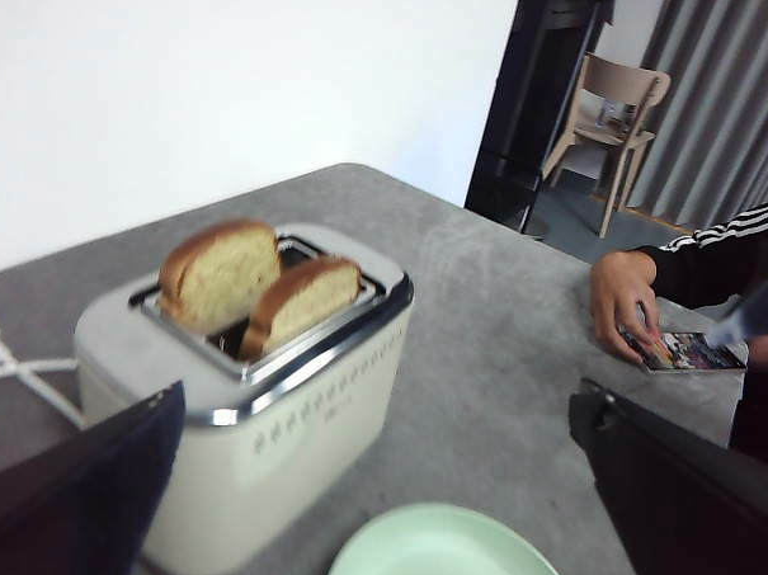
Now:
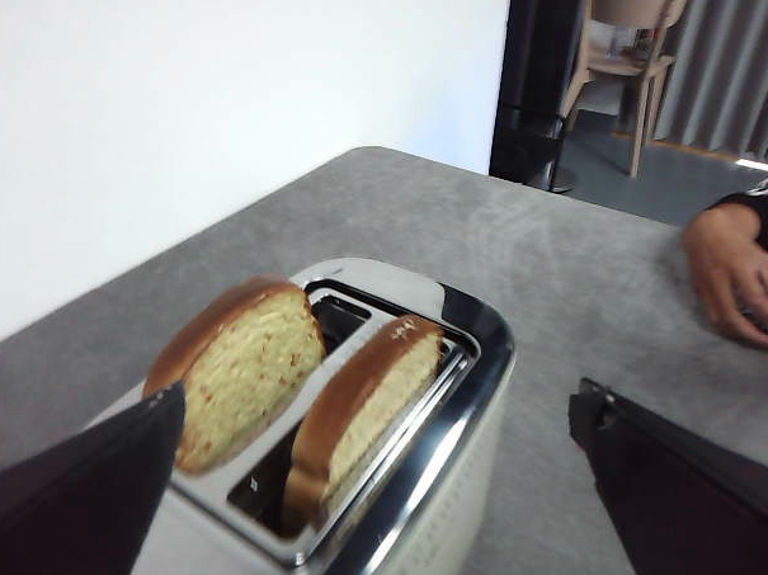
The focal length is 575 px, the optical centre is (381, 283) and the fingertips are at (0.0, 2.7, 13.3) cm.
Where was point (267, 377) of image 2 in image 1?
[240, 284]
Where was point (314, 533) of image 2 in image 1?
[255, 362]
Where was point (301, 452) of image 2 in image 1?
[254, 317]
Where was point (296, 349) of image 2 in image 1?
[263, 271]
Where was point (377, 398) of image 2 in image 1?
[308, 294]
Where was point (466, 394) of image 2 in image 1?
[371, 315]
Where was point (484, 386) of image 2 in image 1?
[385, 313]
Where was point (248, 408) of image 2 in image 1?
[224, 302]
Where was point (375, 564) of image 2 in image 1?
[289, 385]
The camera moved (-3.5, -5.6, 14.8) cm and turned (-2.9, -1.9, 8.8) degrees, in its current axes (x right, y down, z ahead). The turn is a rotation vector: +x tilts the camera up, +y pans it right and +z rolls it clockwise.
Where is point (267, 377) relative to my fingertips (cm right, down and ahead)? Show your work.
Same point in image 1: (240, 284)
Lens distortion: small
Without the rotation = (240, 284) rotated by (2.9, 1.9, -8.8) degrees = (260, 275)
Shift in y = 275 - 377 = -102 px
Pixels from centre = 275 - 283 = -8 px
Depth = (focal length * move down - pixels from centre * move ahead) / shift = (575 * (-5.6) - (-8) * 14.8) / (-102) = (-3220 - (-118.4)) / (-102) = -3101.6 / (-102) = 30.4 cm
Right of the camera = (x - centre x) * depth / focal length = (267 - 381) * 30.4 / 575 = -6.0 cm
Down from the camera = (y - centre y) * depth / focal length = (377 - 283) * 30.4 / 575 = 5.0 cm
From the fingertips = (right, down, depth) - fingertips = (-6.0, 5.0, 30.4) - (0.0, 2.7, 13.3) = (-6.0, 2.3, 17.1) cm
If I closed now, would that point be between the fingertips? no
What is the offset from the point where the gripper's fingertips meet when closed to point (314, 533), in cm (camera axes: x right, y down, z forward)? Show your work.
Same point in image 1: (255, 362)
Lens distortion: small
Without the rotation = (255, 362) rotated by (2.9, 1.9, -8.8) degrees = (287, 349)
Shift in y = 349 - 533 = -184 px
Pixels from centre = 349 - 283 = 66 px
Depth = (focal length * move down - pixels from centre * move ahead) / shift = (575 * (-5.6) - 66 * 14.8) / (-184) = (-3220 - 976.8) / (-184) = -4196.8 / (-184) = 22.8 cm
Right of the camera = (x - centre x) * depth / focal length = (314 - 381) * 22.8 / 575 = -2.7 cm
Down from the camera = (y - centre y) * depth / focal length = (533 - 283) * 22.8 / 575 = 9.9 cm
From the fingertips = (right, down, depth) - fingertips = (-2.7, 9.9, 22.8) - (0.0, 2.7, 13.3) = (-2.7, 7.2, 9.5) cm
If I closed now, would that point be between the fingertips? no
